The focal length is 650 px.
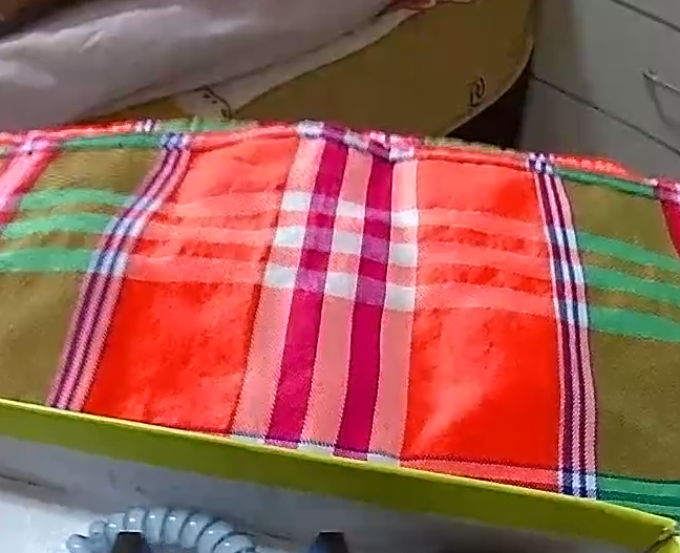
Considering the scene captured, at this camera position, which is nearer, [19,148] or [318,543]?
[318,543]

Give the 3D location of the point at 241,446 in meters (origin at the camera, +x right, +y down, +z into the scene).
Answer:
(-0.018, 0.032, 0.116)

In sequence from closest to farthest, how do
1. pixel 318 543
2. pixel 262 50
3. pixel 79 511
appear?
1. pixel 318 543
2. pixel 79 511
3. pixel 262 50

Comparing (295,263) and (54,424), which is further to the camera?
(295,263)

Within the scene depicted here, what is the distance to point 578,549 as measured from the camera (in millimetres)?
114

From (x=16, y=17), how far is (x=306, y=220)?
334 millimetres

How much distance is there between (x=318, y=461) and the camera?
0.115 metres

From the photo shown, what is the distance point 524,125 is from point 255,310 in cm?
72.5

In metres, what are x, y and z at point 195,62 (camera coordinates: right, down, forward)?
(-0.102, -0.165, 0.464)

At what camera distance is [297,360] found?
163 millimetres

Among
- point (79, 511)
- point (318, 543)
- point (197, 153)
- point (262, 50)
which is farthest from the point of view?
point (262, 50)

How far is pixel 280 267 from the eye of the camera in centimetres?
18.2

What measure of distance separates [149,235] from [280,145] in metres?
0.058

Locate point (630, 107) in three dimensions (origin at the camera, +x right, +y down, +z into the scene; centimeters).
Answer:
(34.4, -20.7, 69.1)

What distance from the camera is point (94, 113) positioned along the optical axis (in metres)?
0.442

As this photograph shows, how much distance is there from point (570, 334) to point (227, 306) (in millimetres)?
96

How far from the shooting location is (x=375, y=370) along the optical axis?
0.541ft

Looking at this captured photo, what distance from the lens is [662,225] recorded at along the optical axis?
21.5 centimetres

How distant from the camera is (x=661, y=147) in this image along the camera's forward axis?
685 mm

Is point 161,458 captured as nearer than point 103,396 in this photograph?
Yes

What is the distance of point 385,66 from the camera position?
622mm

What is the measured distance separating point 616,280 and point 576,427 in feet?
0.182

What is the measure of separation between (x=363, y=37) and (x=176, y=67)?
0.672 feet
